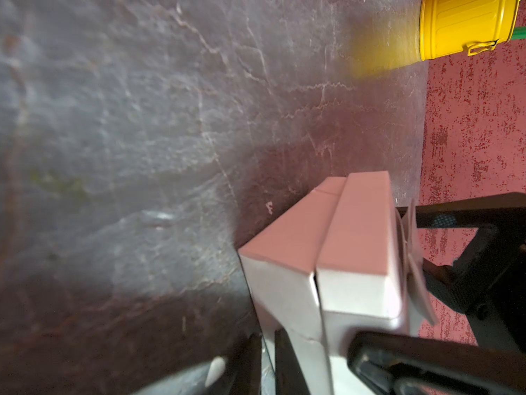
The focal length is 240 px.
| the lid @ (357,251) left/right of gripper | right |
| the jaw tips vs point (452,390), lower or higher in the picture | higher |
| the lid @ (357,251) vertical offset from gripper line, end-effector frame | 4.5 centimetres up |
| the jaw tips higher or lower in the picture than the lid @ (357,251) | lower |
